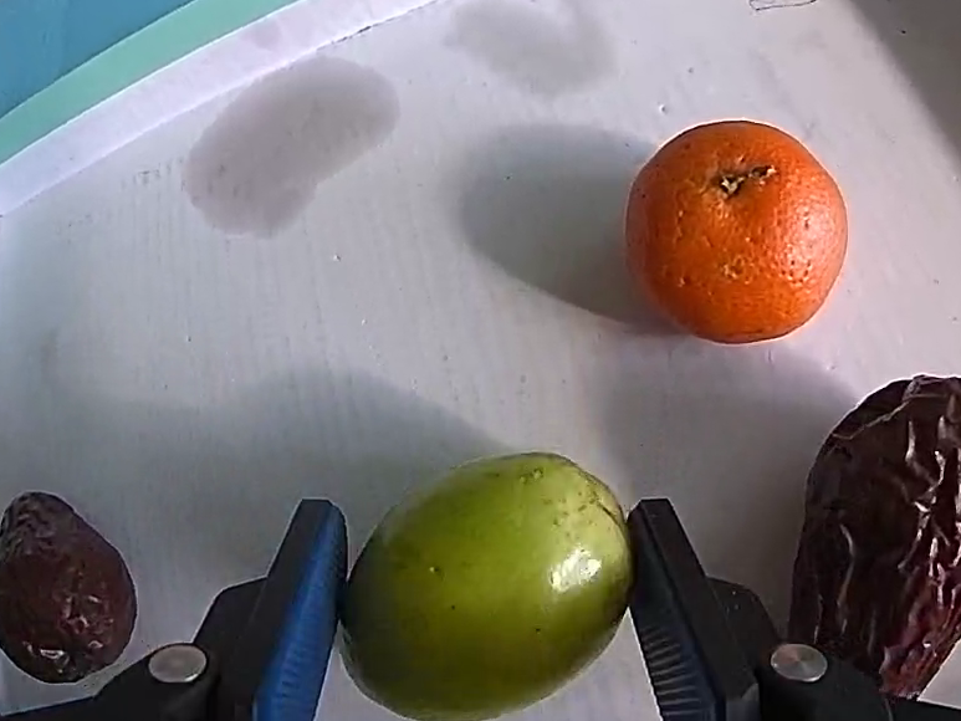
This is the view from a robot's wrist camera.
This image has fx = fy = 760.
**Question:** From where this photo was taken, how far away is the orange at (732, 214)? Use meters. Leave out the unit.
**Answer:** 0.114

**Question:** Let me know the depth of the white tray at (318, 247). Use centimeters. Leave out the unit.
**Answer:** 17.2

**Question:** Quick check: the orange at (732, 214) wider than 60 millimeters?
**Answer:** Nope.

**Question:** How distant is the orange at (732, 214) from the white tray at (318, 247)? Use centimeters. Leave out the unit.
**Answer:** 9.6

